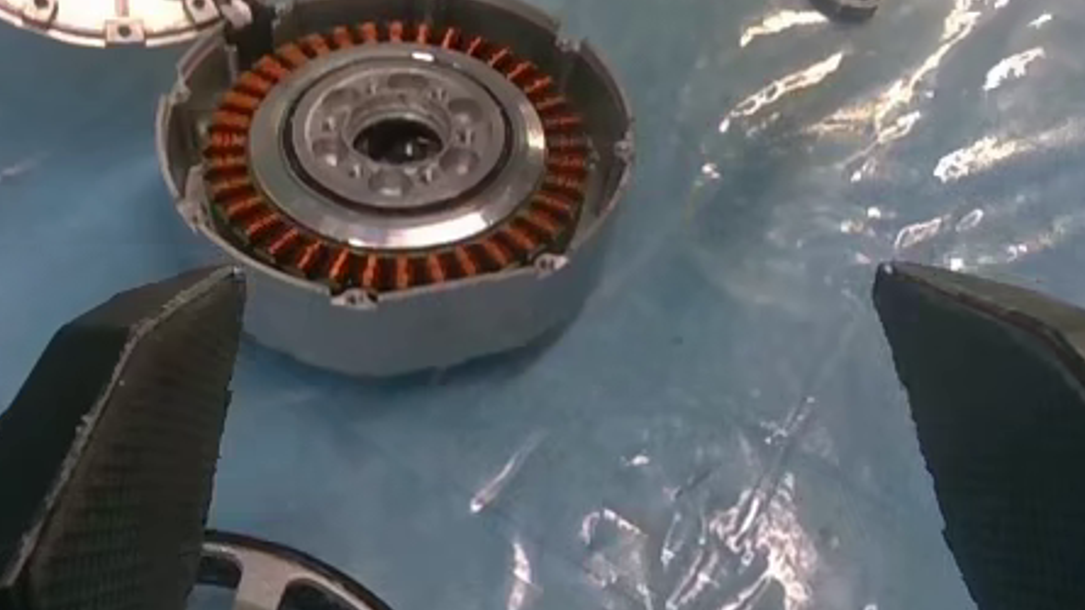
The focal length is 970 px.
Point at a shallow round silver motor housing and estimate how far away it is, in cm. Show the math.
Pixel: (398, 150)
Edges: (178, 203), (633, 147)
Span in pixels = sqrt((633 - 178)**2 + (203 - 147)**2) = 458 px
Actual span ~ 8.9 cm
Depth = focal length * actual span / span in pixels = 970 * 8.9 / 458 = 18.8 cm
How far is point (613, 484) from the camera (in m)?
0.179
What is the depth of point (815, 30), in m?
0.276
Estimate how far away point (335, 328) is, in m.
0.173
